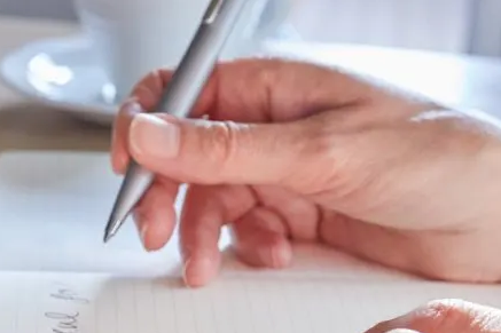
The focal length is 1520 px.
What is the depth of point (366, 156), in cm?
54.7
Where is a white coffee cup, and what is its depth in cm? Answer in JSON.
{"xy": [158, 10], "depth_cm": 68.8}
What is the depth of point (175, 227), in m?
0.58
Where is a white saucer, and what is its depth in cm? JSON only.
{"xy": [68, 76], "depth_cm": 77.9}
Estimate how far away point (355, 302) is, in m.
0.53
